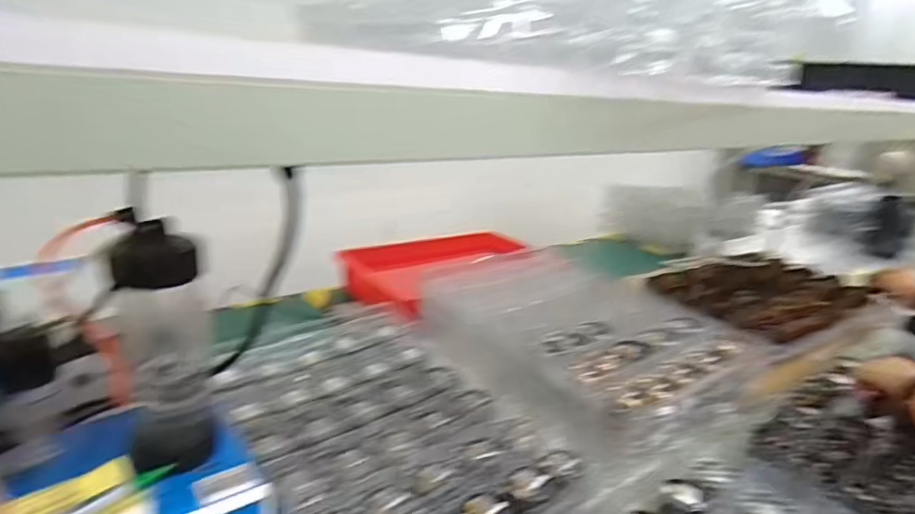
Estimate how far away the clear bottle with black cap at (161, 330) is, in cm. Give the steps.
Edge pixels: (147, 220), (180, 473)
Actual span ≈ 20.1 cm
Apparent span = √((180 − 147)² + (473 − 220)²) = 255 px
Focal length ≈ 550 px
Depth = focal length × actual span ÷ apparent span = 550 × 20.1 ÷ 255 = 43.4 cm
